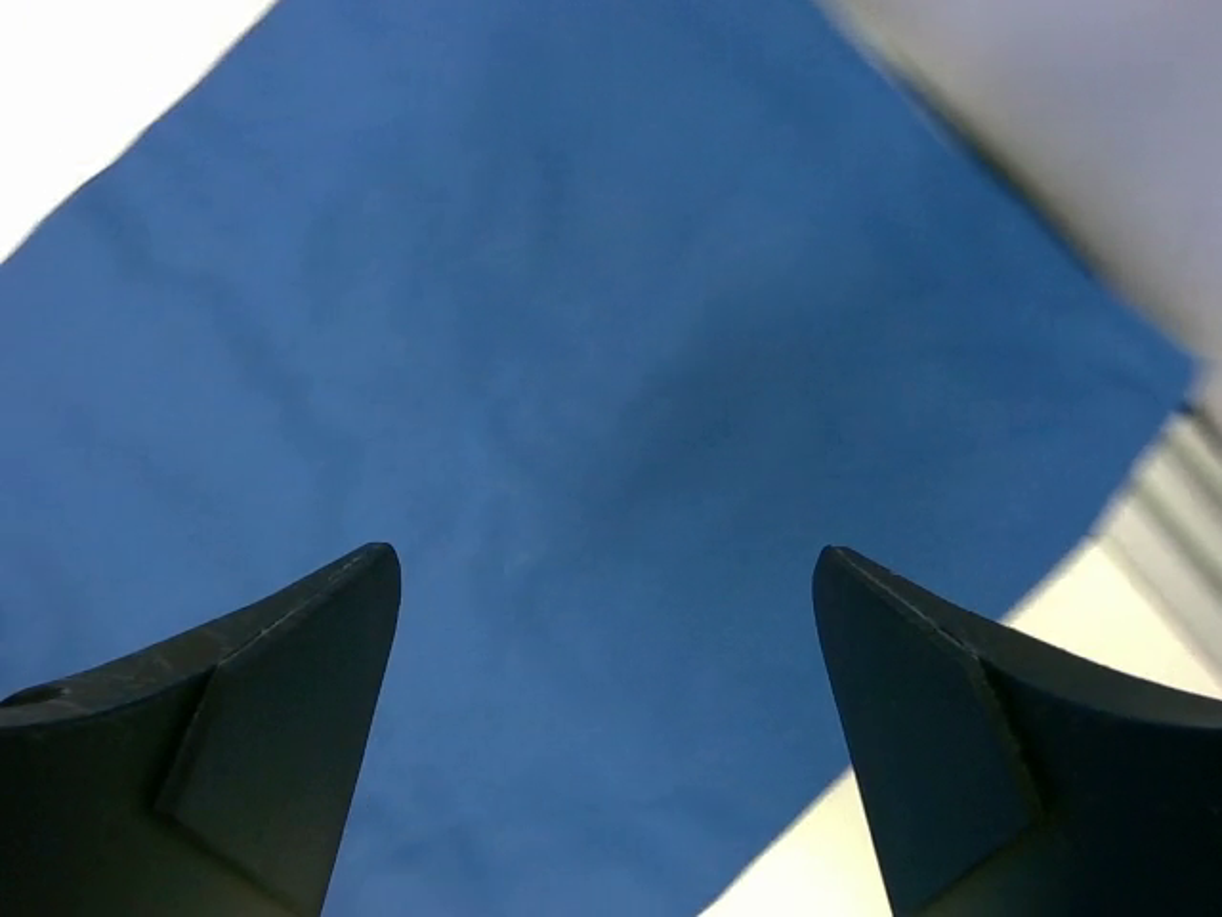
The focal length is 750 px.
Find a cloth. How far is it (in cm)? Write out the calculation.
Location: (613, 306)
Endpoints: (177, 108), (839, 770)
Apparent size = sqrt((839 - 177)^2 + (770 - 108)^2) = 936 px
True size: about 37.3 cm
Distance = focal length * true size / apparent size = 750 * 37.3 / 936 = 29.9 cm
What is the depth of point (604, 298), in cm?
29.6
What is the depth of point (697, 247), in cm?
29.6
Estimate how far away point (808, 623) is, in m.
0.298
